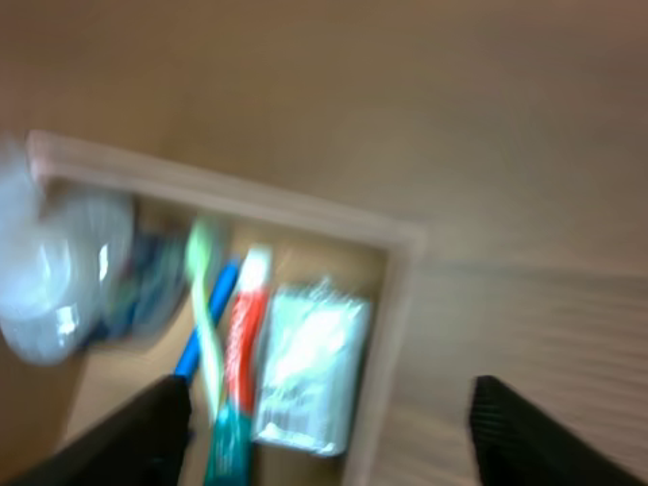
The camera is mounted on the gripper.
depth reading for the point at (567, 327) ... 29 cm
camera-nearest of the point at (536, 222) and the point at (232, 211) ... The point at (232, 211)
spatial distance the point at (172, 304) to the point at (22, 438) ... 11 cm
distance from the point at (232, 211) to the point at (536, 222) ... 21 cm
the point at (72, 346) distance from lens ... 21 cm
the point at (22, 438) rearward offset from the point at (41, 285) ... 7 cm
